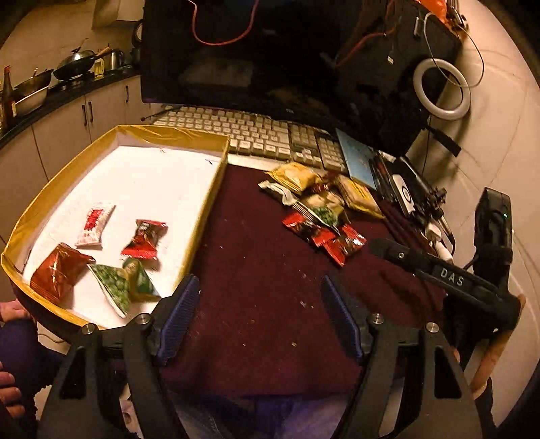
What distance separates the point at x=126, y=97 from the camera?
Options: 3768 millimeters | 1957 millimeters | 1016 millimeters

1016 millimeters

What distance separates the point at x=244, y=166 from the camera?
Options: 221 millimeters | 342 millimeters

342 millimeters

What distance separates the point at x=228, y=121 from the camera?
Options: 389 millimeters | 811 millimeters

389 millimeters

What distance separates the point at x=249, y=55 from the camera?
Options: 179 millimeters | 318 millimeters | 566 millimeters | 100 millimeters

318 millimeters

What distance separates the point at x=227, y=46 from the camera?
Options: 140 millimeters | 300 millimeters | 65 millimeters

300 millimeters

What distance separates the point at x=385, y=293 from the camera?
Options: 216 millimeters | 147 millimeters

216 millimeters

